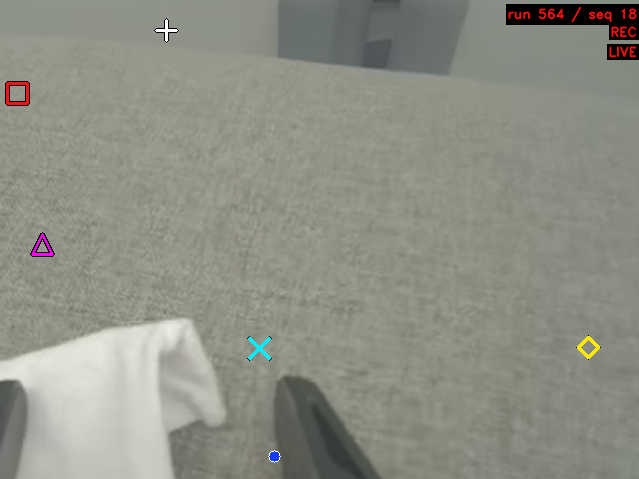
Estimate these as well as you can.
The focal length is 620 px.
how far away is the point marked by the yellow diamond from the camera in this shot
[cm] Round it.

12 centimetres.

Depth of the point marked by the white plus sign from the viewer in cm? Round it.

46 centimetres.

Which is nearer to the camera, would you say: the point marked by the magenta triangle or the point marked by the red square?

The point marked by the magenta triangle.

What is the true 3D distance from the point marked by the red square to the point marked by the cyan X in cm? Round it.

11 centimetres.

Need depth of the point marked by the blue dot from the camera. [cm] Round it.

10 centimetres.

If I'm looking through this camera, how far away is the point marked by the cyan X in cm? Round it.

12 centimetres.

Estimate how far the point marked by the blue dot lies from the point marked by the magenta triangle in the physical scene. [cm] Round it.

7 centimetres.

